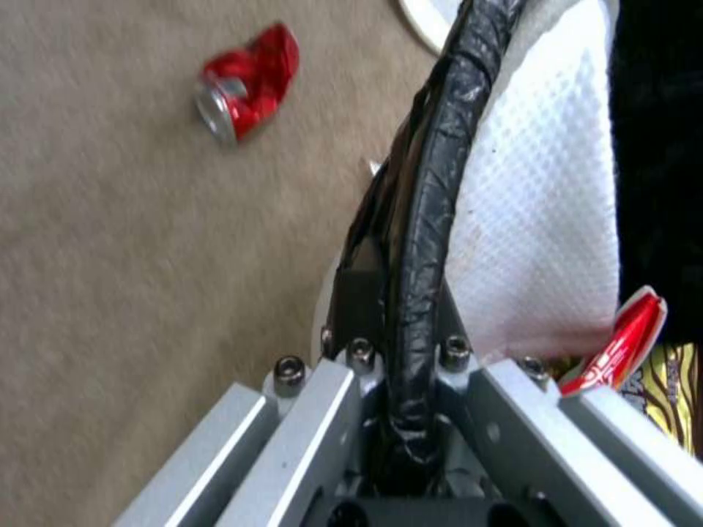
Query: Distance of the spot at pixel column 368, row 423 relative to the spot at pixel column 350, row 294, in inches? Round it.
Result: 1 inch
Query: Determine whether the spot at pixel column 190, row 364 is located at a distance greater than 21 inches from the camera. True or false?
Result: False
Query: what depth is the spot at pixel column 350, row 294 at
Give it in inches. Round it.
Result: 4 inches
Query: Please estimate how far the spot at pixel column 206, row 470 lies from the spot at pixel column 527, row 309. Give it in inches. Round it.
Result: 5 inches
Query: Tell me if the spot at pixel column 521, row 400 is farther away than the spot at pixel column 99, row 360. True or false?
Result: False
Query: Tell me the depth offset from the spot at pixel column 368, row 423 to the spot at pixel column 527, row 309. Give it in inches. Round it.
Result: 2 inches
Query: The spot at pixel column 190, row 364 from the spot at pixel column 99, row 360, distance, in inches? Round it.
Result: 3 inches
